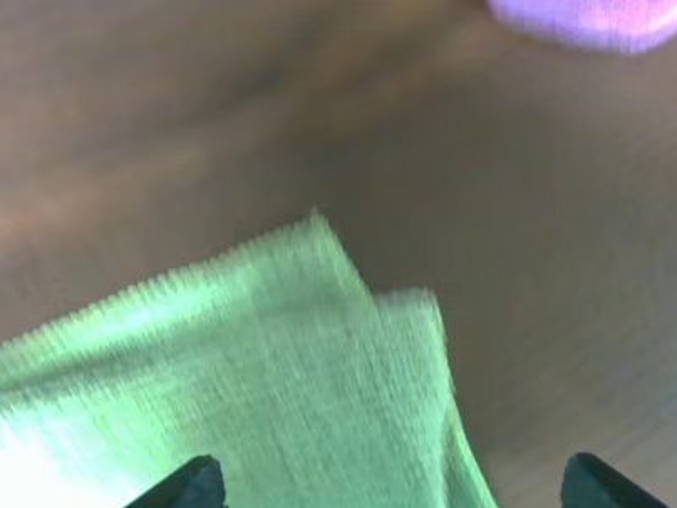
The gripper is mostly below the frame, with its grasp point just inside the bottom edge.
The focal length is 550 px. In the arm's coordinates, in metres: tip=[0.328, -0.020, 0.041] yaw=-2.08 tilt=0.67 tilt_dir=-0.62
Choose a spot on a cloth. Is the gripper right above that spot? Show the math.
Cloth: pixel (243, 362)
Spot straight below the gripper: (368, 477)
Error right in the picture: about -0.034 m
Error up in the picture: about 0.029 m
Picture right, in the arm's axes = (cos(yaw), sin(yaw)) = (cos(-2.08), sin(-2.08)) = (-0.487, -0.873)
Picture up, in the arm's axes = (-sin(yaw), cos(yaw)) = (0.873, -0.487)
Move = error right * picture right + error up * picture up = -0.034 * (-0.487, -0.873) + 0.029 * (0.873, -0.487) = (0.042, 0.016) m
New position = tip + move = (0.328, -0.020) + (0.042, 0.016) = (0.370, -0.004) m
Distance to move = sqrt(0.042^2 + 0.016^2) = 0.045 m
Lined up (within 0.02 m)? 0.045 >= 0.02, so no
